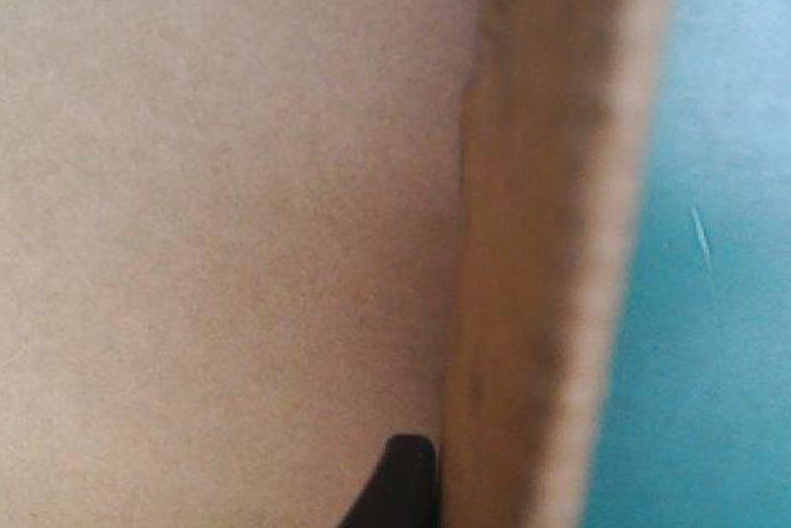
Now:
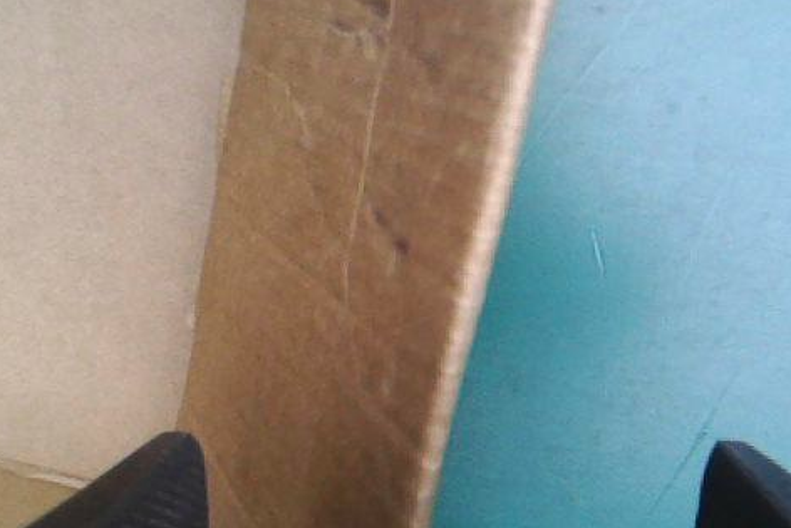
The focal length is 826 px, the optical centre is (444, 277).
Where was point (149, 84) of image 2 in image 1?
[60, 53]
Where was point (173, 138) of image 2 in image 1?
[102, 124]
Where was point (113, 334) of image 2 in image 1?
[66, 383]
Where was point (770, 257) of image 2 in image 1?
out of view
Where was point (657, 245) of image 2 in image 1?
[790, 221]
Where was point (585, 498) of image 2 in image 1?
out of view
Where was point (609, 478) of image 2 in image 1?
out of view
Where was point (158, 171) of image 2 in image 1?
[90, 171]
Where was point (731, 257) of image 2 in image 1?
out of view
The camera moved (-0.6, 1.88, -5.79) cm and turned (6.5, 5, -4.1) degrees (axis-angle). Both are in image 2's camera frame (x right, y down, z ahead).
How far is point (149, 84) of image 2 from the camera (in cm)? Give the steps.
Same point in image 1: (60, 53)
Lens distortion: small
Corrected for the turn = (60, 53) rotated by (-6.5, -5, 4.1) degrees = (-6, 114)
Disparity in x = -6 − 149 = -155 px
Pixels from centre = -6 − 444 = -450 px
Depth = (focal length × move right − pixels from centre × move ahead) ÷ disparity = (826 × (-0.6) − (-450) × (-5.79)) ÷ (-155) = (-495.6 − 2605.5) ÷ (-155) = -3101.1 ÷ (-155) = 20.0 cm
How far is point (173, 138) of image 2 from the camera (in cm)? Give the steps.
Same point in image 1: (102, 124)
Lens distortion: small
Corrected for the turn = (102, 124) rotated by (-6.5, -5, 4.1) degrees = (30, 188)
Disparity in x = 30 − 173 = -143 px
Pixels from centre = 30 − 444 = -414 px
Depth = (focal length × move right − pixels from centre × move ahead) ÷ disparity = (826 × (-0.6) − (-414) × (-5.79)) ÷ (-143) = (-495.6 − 2397.06) ÷ (-143) = -2892.66 ÷ (-143) = 20.2 cm
